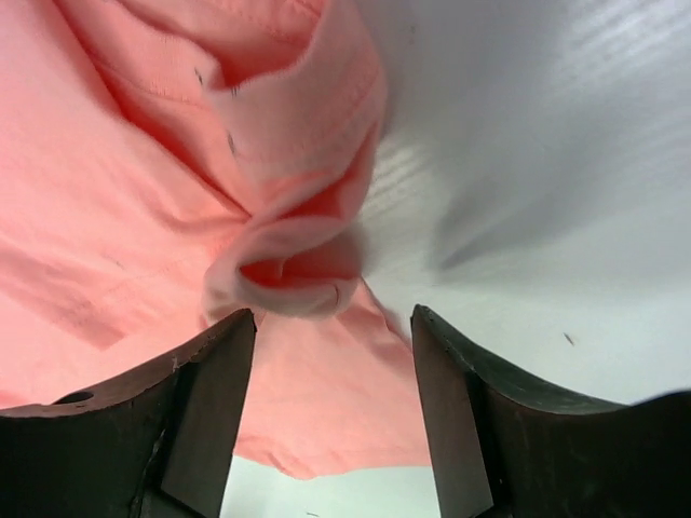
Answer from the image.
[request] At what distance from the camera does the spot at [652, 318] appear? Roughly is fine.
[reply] 15 centimetres.
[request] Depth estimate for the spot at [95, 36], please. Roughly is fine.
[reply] 12 centimetres.
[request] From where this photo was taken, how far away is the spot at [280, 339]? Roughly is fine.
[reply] 21 centimetres.
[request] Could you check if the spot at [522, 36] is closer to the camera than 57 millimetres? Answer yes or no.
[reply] No.
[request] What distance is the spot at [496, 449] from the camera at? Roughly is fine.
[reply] 7 centimetres.
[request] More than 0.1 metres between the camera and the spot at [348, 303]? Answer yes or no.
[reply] Yes.
